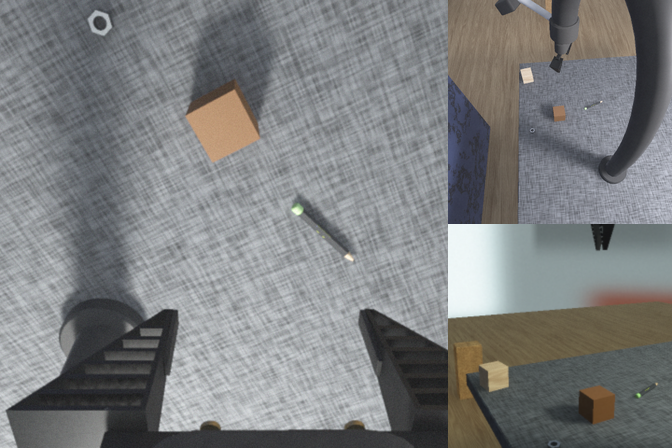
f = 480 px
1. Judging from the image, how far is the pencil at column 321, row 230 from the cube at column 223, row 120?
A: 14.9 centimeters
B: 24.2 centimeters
A
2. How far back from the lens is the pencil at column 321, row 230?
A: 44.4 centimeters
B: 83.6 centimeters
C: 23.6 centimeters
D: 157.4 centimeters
A
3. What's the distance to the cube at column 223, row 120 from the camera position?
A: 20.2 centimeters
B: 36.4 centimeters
B
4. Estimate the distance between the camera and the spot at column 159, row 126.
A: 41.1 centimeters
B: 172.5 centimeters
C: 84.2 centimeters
A
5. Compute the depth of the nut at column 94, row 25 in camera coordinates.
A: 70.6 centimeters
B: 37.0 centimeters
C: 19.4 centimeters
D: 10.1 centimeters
B
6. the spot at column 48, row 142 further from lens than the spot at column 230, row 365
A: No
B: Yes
A
